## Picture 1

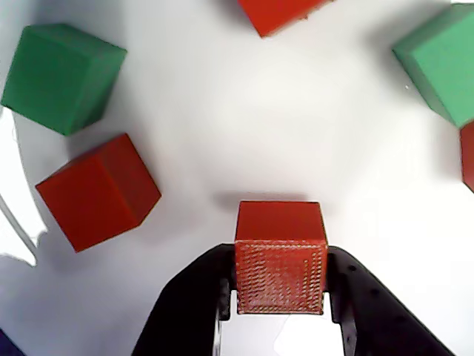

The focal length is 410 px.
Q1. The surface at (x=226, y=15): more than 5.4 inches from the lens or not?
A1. no

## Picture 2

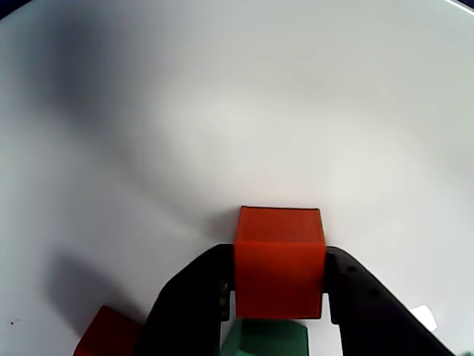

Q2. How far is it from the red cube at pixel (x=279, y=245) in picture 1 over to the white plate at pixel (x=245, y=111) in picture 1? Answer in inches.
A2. approx. 1.4 inches

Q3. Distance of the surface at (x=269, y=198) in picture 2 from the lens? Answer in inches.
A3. approx. 4.2 inches

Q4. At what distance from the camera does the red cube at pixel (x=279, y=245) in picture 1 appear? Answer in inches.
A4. approx. 3.7 inches

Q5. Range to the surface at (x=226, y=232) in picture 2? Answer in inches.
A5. approx. 4.3 inches

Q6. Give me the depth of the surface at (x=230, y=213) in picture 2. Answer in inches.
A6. approx. 4.3 inches

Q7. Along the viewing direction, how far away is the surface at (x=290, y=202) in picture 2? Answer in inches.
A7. approx. 4.2 inches

